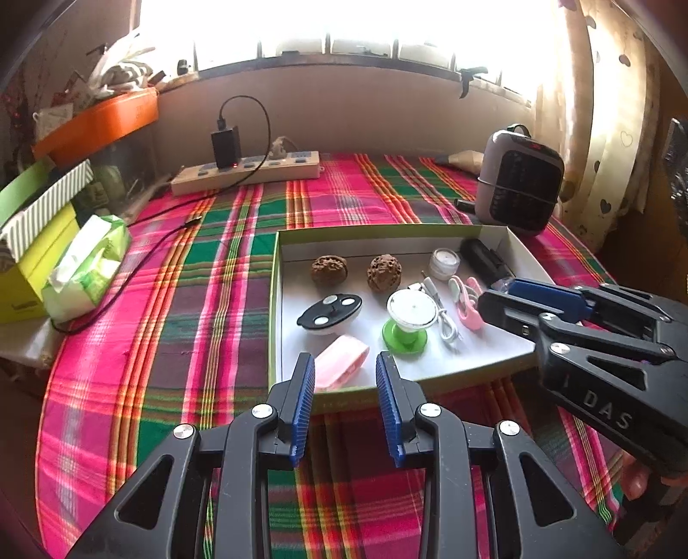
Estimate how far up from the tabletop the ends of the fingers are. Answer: I'd estimate 1.6 inches.
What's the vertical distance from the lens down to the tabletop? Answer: The camera is at 6.3 inches.
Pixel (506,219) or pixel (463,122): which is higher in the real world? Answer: Pixel (463,122) is higher.
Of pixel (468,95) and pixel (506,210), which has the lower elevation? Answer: Pixel (506,210) is lower.
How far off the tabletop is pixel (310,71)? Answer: Its height is 7.0 inches.
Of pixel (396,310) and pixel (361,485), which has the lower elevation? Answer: It's pixel (361,485).
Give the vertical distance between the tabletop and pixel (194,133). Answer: It's 3.0 inches up.
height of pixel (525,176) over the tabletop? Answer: It's 3.4 inches up.
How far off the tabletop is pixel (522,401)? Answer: Its height is 0.0 inches.
